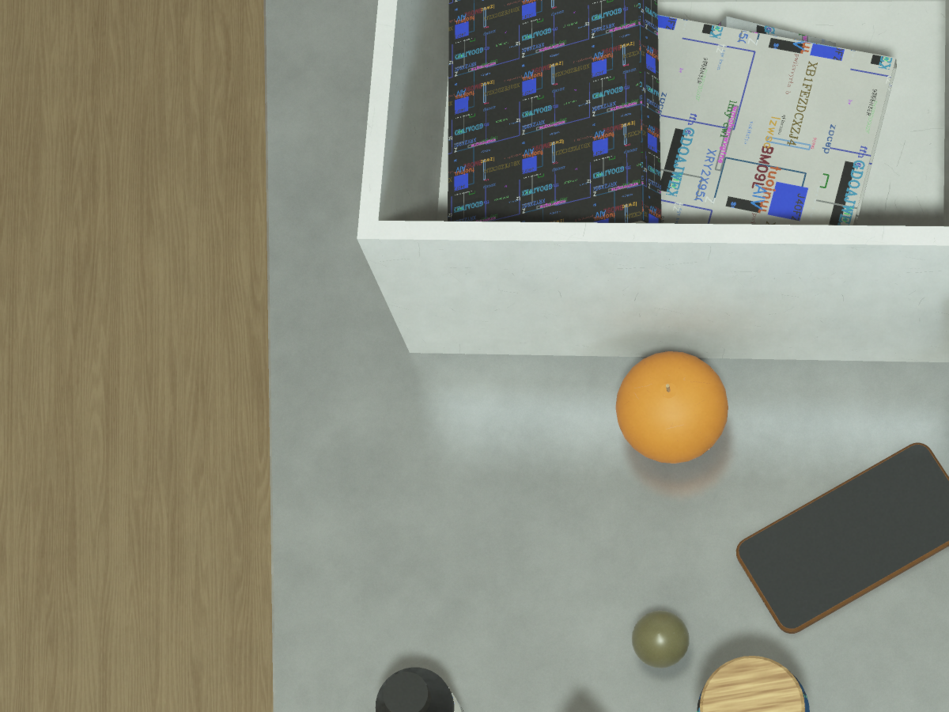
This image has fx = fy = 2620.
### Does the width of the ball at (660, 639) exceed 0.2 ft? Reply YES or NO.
NO

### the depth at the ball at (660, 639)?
About 5.9 ft

